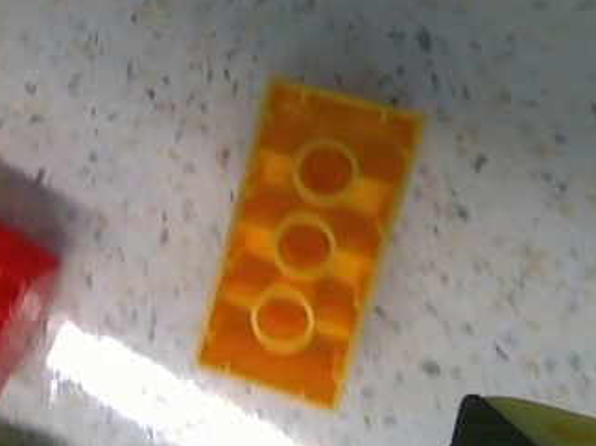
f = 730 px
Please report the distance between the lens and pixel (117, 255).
6.9 inches, roughly.
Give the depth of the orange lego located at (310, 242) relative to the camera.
Its depth is about 5.9 inches.
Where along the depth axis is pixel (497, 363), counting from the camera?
The camera is 6.8 inches from pixel (497, 363).
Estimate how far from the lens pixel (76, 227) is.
About 6.9 inches.
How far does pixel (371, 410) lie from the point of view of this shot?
Close to 7.0 inches.
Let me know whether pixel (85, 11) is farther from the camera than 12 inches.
nope
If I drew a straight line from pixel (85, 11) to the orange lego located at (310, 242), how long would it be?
Around 3.1 inches, point to point.
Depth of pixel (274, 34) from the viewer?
6.4 inches.
